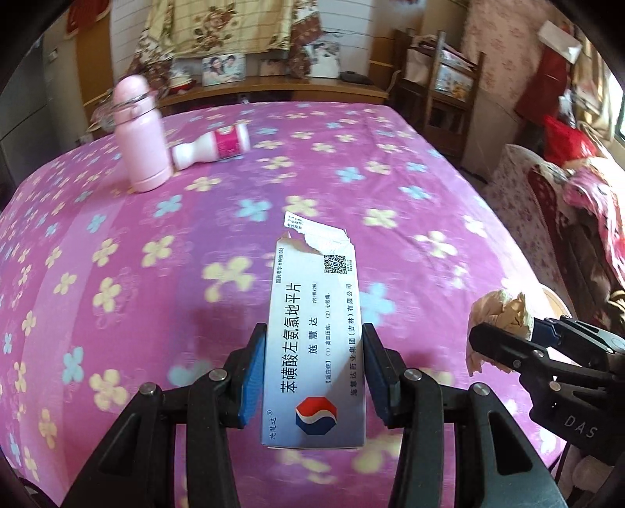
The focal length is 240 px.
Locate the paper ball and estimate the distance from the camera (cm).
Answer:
(500, 317), 10.9 cm

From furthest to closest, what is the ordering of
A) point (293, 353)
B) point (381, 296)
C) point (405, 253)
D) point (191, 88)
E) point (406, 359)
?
point (191, 88) → point (405, 253) → point (381, 296) → point (406, 359) → point (293, 353)

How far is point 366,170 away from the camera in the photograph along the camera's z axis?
323 mm

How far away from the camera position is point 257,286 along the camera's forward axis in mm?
192

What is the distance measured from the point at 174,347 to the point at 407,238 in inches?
9.52

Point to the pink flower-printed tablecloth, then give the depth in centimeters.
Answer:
(117, 281), 18.0 centimeters

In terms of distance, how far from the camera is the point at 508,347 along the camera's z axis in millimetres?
91

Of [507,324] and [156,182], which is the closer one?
[507,324]

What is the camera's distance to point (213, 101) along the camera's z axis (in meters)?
1.040

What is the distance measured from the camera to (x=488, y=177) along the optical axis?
1.231 meters

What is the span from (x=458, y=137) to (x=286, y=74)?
3.724 feet

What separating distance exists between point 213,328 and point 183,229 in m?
0.122

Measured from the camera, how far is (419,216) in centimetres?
26.7

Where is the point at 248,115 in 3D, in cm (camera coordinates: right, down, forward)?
(-14.9, -35.8, 46.7)

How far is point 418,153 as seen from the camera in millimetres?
397

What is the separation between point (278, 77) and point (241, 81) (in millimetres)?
229

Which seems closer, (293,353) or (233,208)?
(293,353)

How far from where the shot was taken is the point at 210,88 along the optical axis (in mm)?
963

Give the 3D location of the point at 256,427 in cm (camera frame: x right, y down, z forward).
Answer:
(-3.5, 10.2, 12.6)
